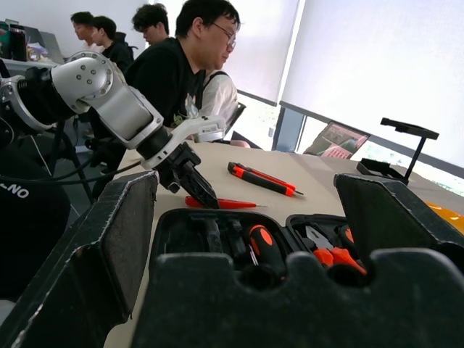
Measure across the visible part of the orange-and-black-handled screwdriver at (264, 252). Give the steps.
True size ≈ 2.6 cm
Opposite edges: (256, 257), (278, 246)
Apparent size = √((278 − 256)² + (257 − 246)²) = 25 px
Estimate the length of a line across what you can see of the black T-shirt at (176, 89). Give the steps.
True size ≈ 27.4 cm
Opposite edges: (143, 51), (197, 112)
Apparent size = √((197 − 143)² + (112 − 51)²) = 81 px
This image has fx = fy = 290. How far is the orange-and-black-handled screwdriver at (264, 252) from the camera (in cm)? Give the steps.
Distance from the camera = focal length × true size / apparent size = 290 × 2.6 / 25 = 30.2 cm
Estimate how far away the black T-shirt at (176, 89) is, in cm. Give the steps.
Distance from the camera = focal length × true size / apparent size = 290 × 27.4 / 81 = 98.1 cm
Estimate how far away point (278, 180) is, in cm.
52.2
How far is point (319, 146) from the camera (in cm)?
117.1
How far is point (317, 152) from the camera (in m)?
1.16
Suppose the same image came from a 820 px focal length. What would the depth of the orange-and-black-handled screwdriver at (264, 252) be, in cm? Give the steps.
Distance from the camera = focal length × true size / apparent size = 820 × 2.6 / 25 = 85.3 cm
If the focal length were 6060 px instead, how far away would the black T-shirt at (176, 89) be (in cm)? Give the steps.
Distance from the camera = focal length × true size / apparent size = 6060 × 27.4 / 81 = 2049.9 cm
